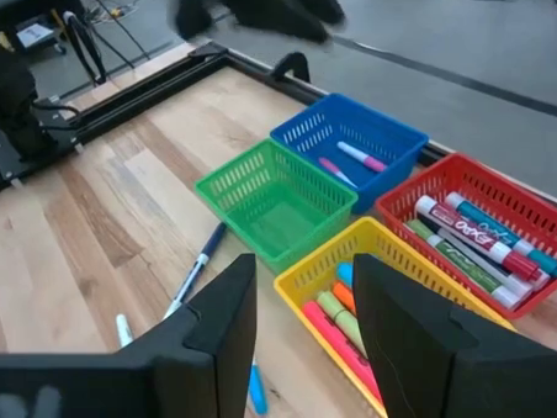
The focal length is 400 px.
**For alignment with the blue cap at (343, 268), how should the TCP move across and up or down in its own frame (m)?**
It's 0.059 metres to the right and 0.133 metres down.

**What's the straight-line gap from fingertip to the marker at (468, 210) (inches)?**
The gap is 13.7 inches.

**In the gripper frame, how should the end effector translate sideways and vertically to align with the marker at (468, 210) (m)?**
Aligning the claw with the marker at (468, 210) in the gripper's own frame takes 0.192 metres to the right and 0.096 metres down.

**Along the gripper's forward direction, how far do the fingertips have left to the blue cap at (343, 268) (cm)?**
22.4 centimetres forward.

